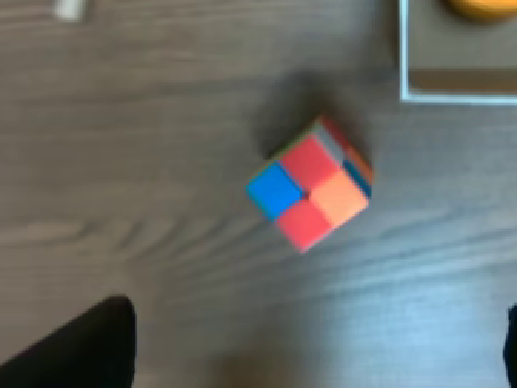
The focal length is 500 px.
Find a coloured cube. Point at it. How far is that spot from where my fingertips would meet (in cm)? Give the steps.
Where the fingertips would meet: at (320, 320), depth: about 9.5 cm
Coloured cube: at (311, 188), depth: about 26.9 cm
Ahead = object depth - fingertip depth = 26.9 - 9.5 = 17.4 cm
Right of the fingertips: about -0.6 cm
Down from the fingertips: about -1.0 cm
Distance = sqrt(ahead^2 + right^2 + down^2) = sqrt(17.4^2 + (-0.6)^2 + (-1.0)^2) = 17.4 cm
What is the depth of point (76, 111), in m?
0.333
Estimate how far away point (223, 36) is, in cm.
30.6
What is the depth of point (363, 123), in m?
0.308
